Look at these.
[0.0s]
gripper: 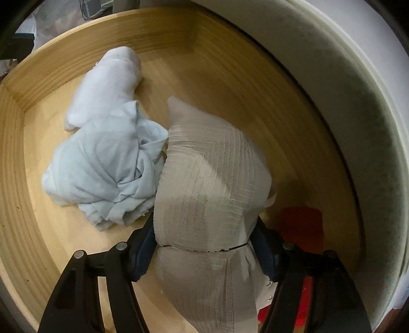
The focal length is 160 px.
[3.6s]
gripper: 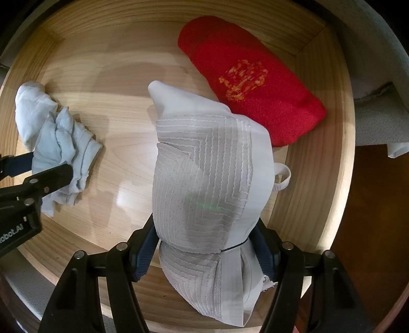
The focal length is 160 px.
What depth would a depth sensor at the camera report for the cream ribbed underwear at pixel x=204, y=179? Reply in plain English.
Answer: The distance from the camera to the cream ribbed underwear at pixel x=204, y=179 comes out to 6.7 centimeters.
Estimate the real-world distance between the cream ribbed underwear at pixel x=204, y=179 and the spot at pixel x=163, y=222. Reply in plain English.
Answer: The Euclidean distance from the cream ribbed underwear at pixel x=204, y=179 to the spot at pixel x=163, y=222 measures 3.5 centimeters.
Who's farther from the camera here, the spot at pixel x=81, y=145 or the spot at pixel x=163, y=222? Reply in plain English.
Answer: Of the spot at pixel x=81, y=145 and the spot at pixel x=163, y=222, the one with the larger depth is the spot at pixel x=81, y=145.
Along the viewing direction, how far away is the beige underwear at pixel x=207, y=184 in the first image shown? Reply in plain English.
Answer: The camera is separated from the beige underwear at pixel x=207, y=184 in the first image shown by 7.0 centimeters.
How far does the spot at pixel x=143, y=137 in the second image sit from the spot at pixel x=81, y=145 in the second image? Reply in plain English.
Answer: Taking depth into account, the spot at pixel x=81, y=145 in the second image and the spot at pixel x=143, y=137 in the second image are 5.8 centimeters apart.
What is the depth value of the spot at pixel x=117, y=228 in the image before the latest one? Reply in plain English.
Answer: From the lens, the spot at pixel x=117, y=228 in the image before the latest one is about 10.8 centimeters away.
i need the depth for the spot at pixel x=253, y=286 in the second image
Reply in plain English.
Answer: The z-distance from the camera to the spot at pixel x=253, y=286 in the second image is 7.8 centimeters.
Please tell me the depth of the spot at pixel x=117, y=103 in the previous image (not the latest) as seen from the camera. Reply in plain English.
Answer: The distance from the camera to the spot at pixel x=117, y=103 in the previous image (not the latest) comes out to 10.2 centimeters.
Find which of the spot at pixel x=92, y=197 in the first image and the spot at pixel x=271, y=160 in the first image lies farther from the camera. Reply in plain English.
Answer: Comparing the spot at pixel x=92, y=197 in the first image with the spot at pixel x=271, y=160 in the first image, the object at greater depth is the spot at pixel x=271, y=160 in the first image.
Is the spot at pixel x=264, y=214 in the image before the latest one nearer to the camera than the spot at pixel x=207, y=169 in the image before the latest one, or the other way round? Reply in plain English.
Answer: When the spot at pixel x=207, y=169 in the image before the latest one and the spot at pixel x=264, y=214 in the image before the latest one are compared by distance to the camera, the closer is the spot at pixel x=207, y=169 in the image before the latest one.
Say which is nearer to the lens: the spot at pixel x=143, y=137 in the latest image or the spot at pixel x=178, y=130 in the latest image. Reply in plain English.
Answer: Between the spot at pixel x=143, y=137 in the latest image and the spot at pixel x=178, y=130 in the latest image, the one closer to the camera is the spot at pixel x=178, y=130 in the latest image.
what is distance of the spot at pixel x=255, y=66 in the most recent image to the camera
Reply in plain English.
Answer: From where the picture was taken, the spot at pixel x=255, y=66 in the most recent image is about 7.5 centimeters away.
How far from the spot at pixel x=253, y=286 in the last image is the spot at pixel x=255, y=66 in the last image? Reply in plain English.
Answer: From the spot at pixel x=255, y=66 in the last image to the spot at pixel x=253, y=286 in the last image it is 13.5 centimeters.
